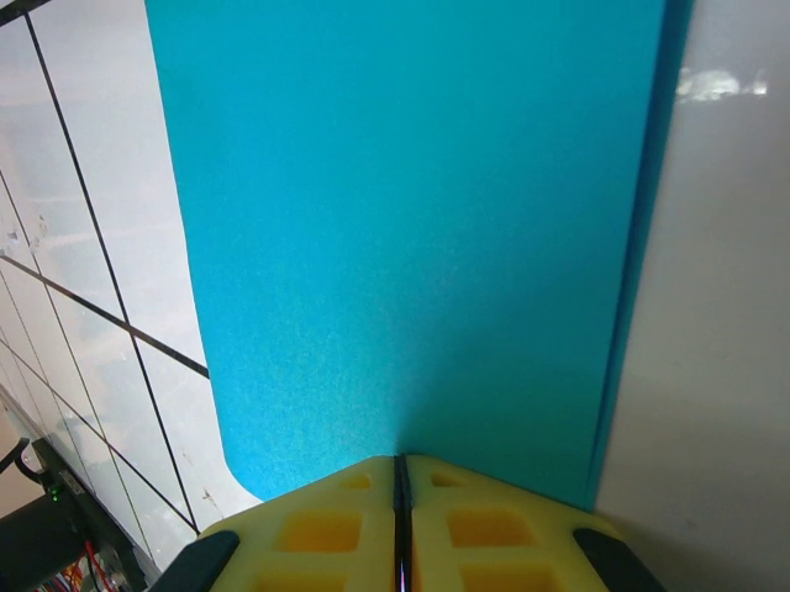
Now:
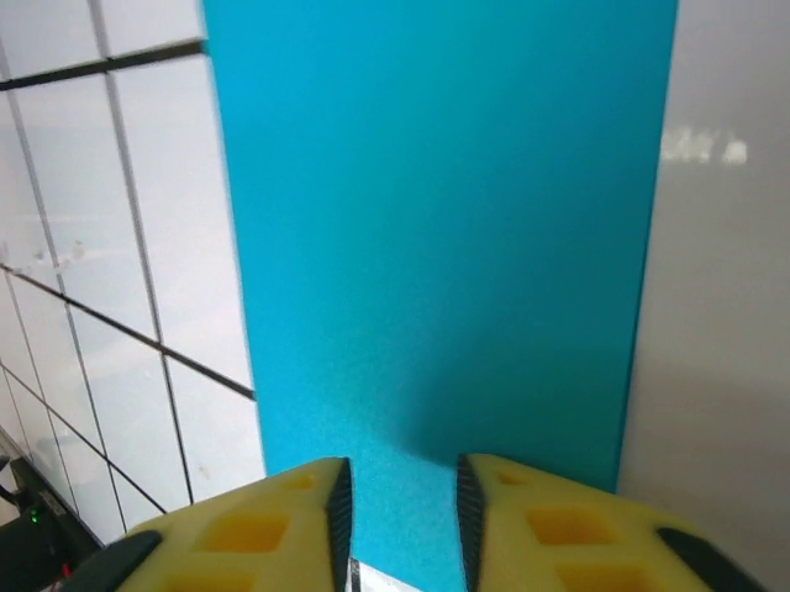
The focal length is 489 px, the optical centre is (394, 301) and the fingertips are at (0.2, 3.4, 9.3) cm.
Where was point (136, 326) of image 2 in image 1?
[105, 307]
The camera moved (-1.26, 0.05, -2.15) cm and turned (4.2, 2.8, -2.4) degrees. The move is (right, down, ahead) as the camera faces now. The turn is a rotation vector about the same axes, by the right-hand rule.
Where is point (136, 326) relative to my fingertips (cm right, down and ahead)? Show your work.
Same point in image 1: (105, 307)
Lens distortion: small
With the camera's turn undone = (105, 307) rotated by (-4.2, -2.8, 2.4) degrees = (70, 331)
Parallax in x = 70 − 136 = -66 px
Pixels from centre = 70 − 394 = -324 px
Depth = (focal length × move right − pixels from centre × move ahead) / parallax = (489 × (-1.26) − (-324) × (-2.15)) / (-66) = (-616.14 − 696.6) / (-66) = -1312.74 / (-66) = 19.9 cm
Right of the camera ≈ -10.7 cm
Down from the camera ≈ 1.0 cm
From the fingertips = (right, down, depth) − fingertips = (-10.7, 1.0, 19.9) − (0.2, 3.4, 9.3) = (-10.9, -2.4, 10.6) cm
Between the fingers? no
